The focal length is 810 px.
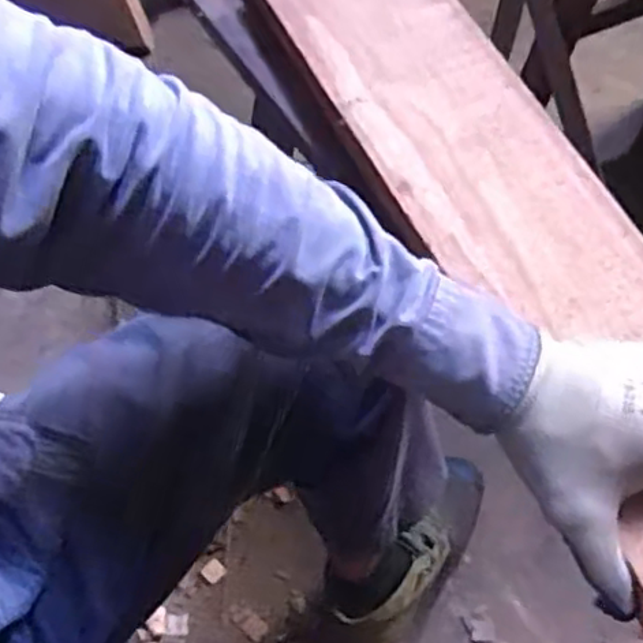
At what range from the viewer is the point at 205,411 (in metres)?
0.528

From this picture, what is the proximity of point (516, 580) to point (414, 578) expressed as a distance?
0.168 metres

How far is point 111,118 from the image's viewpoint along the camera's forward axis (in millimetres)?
349

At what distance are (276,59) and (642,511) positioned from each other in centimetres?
47.2

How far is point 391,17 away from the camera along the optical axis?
667 millimetres

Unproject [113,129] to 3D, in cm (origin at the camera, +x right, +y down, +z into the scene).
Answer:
(-8.4, -7.7, 34.8)

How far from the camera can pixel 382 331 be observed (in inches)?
15.36

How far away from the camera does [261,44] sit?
2.343 ft

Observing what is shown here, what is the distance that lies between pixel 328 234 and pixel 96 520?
25.5cm

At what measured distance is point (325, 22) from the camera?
0.672 m

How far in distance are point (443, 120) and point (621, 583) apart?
1.141ft

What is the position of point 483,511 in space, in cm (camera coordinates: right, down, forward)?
(19.6, 22.9, 94.2)

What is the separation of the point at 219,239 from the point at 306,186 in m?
0.051

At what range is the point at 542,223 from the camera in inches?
20.57

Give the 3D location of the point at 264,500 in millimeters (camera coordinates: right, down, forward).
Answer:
(-69, 220, 976)

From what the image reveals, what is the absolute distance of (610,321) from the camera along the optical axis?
0.479 m

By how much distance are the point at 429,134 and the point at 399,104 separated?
0.037 meters

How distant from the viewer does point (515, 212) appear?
0.532 metres
